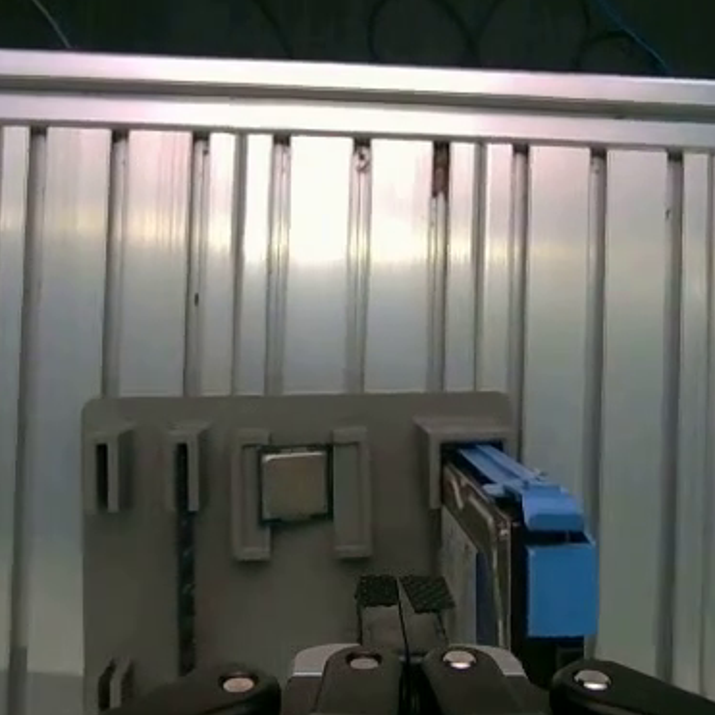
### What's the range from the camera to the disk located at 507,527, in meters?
0.224 meters from the camera.

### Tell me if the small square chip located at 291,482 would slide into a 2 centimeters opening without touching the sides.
No.

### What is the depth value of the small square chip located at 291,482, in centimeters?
Looks like 35.8 centimeters.

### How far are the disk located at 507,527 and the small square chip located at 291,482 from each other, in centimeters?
roughly 15.3 centimeters

